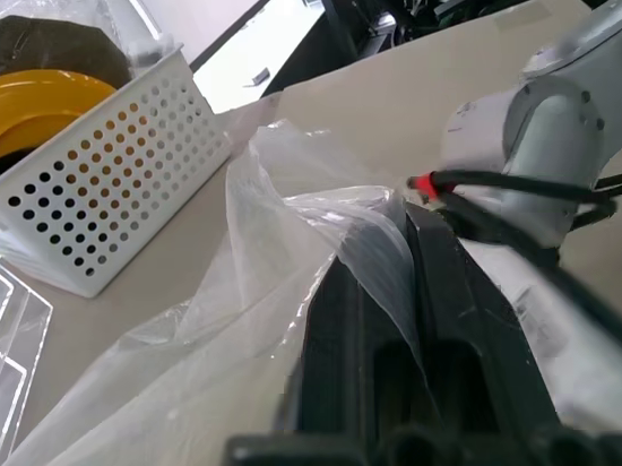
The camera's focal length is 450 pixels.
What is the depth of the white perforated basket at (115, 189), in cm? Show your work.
True size ≈ 13.7 cm
Opposite edges: (69, 126), (151, 238)
Size in the image = sqrt((151 - 69)^2 + (238 - 126)^2) = 139 px
Distance = focal length * true size / size in the image = 450 * 13.7 / 139 = 44.4 cm
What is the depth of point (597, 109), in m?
0.20
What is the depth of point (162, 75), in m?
0.49
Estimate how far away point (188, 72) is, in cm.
51.4
